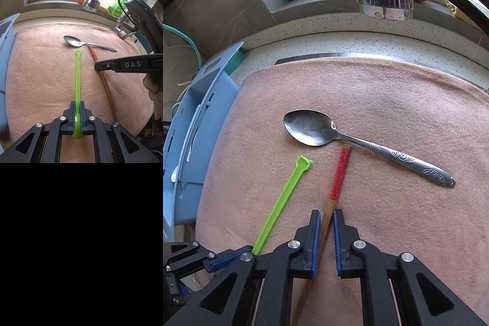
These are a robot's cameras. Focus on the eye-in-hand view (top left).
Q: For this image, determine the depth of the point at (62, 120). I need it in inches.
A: 2.8in
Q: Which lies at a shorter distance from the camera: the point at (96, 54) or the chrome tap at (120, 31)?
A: the point at (96, 54)
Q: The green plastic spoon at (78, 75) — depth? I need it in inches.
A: 5.5in
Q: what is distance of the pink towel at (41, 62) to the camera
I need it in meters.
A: 0.128m
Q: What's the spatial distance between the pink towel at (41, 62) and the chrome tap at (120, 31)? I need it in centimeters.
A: 36.1cm
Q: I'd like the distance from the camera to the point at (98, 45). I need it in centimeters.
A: 19.2cm
